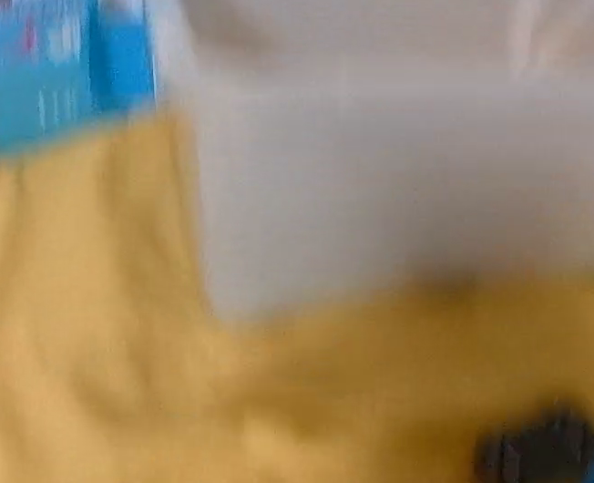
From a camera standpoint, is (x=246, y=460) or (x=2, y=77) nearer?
(x=246, y=460)

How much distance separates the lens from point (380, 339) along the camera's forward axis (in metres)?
0.31

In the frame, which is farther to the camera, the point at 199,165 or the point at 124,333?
the point at 124,333

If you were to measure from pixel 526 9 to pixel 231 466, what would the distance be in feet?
1.08

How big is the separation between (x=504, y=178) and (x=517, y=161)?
0.01 meters

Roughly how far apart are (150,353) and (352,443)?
0.09m

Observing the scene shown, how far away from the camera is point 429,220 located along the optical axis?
281 millimetres

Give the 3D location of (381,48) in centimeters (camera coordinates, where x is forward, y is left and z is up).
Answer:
(40.3, -4.9, 11.9)

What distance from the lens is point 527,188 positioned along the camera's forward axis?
278 mm

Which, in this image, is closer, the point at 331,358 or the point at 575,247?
the point at 331,358

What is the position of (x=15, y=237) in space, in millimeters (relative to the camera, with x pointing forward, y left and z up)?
(332, 146, 6)

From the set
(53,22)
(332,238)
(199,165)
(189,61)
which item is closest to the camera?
(189,61)

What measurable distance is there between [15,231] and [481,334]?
0.24 meters

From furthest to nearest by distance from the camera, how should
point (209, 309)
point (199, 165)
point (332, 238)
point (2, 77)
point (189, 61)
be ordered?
point (2, 77) > point (209, 309) > point (332, 238) > point (199, 165) > point (189, 61)

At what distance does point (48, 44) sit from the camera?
36.1cm

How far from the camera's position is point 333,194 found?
25.7cm

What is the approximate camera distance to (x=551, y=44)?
41.4 centimetres

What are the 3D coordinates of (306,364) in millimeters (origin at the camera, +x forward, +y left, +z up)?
(291, -4, -53)

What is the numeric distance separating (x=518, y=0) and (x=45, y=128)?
0.973 ft

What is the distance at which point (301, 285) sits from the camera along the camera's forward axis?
29.8 cm

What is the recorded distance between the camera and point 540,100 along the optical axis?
224mm

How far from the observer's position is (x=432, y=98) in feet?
0.70

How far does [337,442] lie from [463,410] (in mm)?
59
